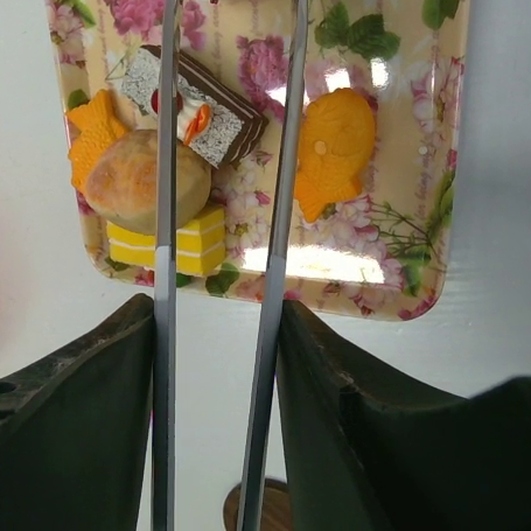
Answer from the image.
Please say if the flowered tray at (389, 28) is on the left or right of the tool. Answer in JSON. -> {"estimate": "right"}
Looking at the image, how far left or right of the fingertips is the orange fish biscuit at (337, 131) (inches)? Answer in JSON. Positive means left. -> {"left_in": -2}
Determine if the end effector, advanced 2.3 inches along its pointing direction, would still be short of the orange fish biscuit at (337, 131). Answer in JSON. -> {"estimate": true}
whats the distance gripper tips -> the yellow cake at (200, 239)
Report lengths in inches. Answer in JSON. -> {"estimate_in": 4}
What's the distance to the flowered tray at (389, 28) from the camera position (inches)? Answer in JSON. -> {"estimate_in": 8}
